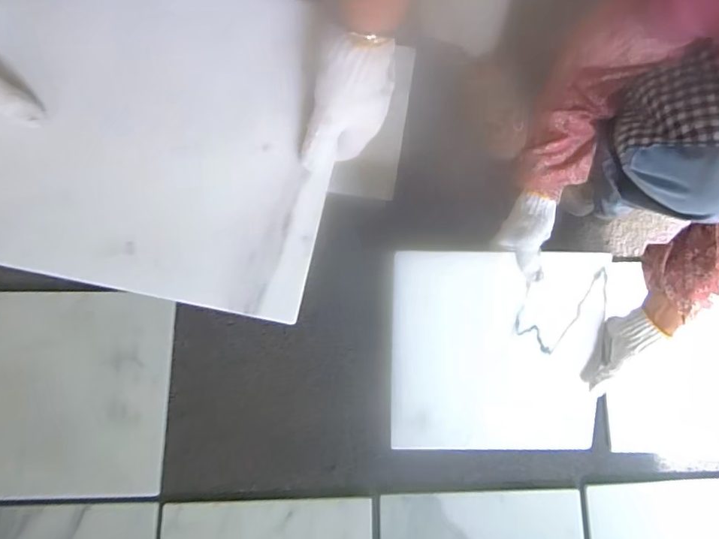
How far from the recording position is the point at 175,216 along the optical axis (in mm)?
478

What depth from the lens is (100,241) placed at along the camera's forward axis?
0.465 m

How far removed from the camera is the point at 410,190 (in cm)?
81.4

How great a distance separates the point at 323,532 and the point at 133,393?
0.354 metres

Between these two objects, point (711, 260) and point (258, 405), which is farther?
point (258, 405)

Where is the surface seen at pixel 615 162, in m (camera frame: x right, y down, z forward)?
(0.356, -0.149, 0.630)

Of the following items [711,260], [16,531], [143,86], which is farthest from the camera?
[16,531]

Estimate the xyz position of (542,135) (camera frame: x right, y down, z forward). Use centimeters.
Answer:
(25.2, -18.4, 63.0)

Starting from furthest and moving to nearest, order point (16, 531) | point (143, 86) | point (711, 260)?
point (16, 531) > point (711, 260) > point (143, 86)

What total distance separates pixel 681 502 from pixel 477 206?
1.820ft

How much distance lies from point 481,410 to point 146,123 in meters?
0.574

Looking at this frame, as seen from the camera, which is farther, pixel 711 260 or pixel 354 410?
pixel 354 410

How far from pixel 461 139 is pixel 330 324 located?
1.278 feet

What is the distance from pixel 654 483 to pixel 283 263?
66.7 centimetres

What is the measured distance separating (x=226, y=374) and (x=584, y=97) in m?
0.643

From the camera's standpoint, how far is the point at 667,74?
497 millimetres

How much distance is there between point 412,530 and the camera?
0.675 meters

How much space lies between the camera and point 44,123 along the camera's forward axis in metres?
0.441

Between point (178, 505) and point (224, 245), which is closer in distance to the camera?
point (224, 245)

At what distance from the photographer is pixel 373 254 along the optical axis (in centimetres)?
81.2

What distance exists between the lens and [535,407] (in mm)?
689

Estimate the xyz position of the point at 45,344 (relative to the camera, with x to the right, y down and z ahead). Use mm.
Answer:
(-489, 118, 773)

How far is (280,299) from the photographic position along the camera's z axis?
483mm
